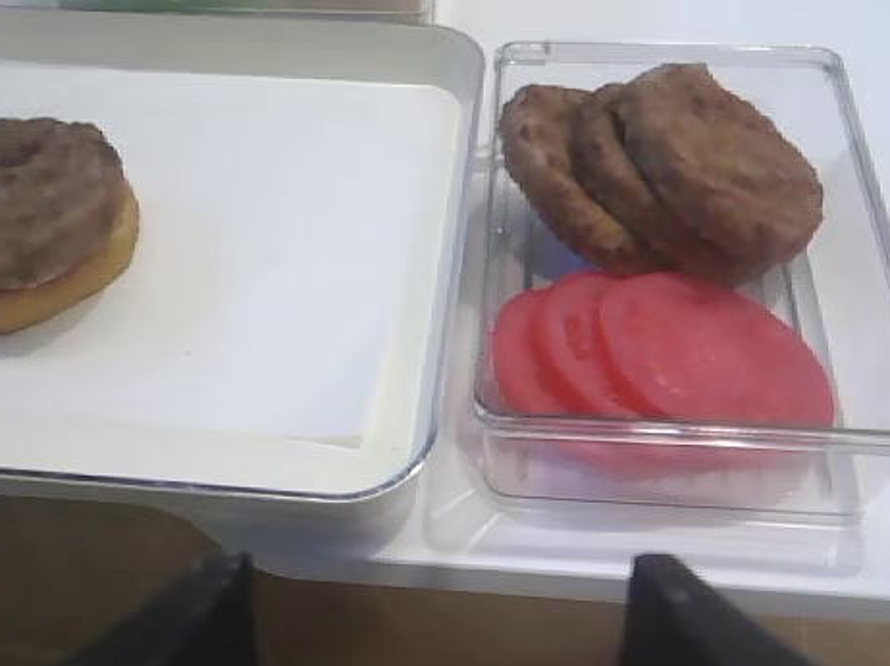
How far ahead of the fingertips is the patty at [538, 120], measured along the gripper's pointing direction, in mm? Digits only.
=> 248
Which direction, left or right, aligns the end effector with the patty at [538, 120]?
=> right
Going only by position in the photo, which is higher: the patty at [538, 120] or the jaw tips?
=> the patty at [538, 120]
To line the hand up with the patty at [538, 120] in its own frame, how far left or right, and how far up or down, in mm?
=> right 36 / up 47
